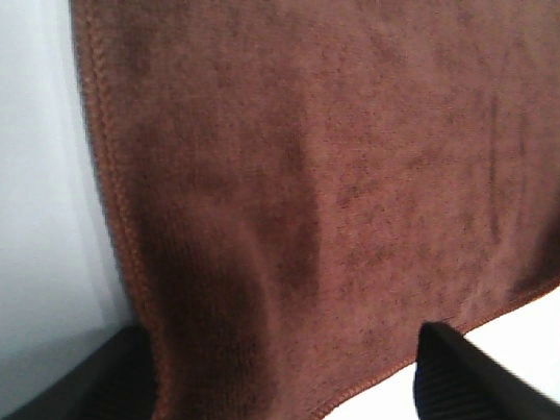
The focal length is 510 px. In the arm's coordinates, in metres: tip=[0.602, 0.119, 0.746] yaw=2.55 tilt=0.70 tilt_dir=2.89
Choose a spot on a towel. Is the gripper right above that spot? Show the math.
Towel: at (346, 177)
Spot straight below the gripper: (234, 338)
Error right in the picture ~ 0.048 m
Error up in the picture ~ 0.041 m
Picture right, in the arm's axes = (cos(yaw), sin(yaw)) = (cos(2.55), sin(2.55)) = (-0.830, 0.558)
Picture up, in the arm's axes = (-sin(yaw), cos(yaw)) = (-0.558, -0.830)
Move = error right * picture right + error up * picture up = 0.048 * (-0.830, 0.558) + 0.041 * (-0.558, -0.830) = (-0.063, -0.007) m
Goal = tip + move = (0.602, 0.119) + (-0.063, -0.007) = (0.539, 0.112) m
Distance to move = sqrt((-0.063)**2 + (-0.007)**2) = 0.063 m
Lined up (within 0.02 m)? 0.063 >= 0.02, so no
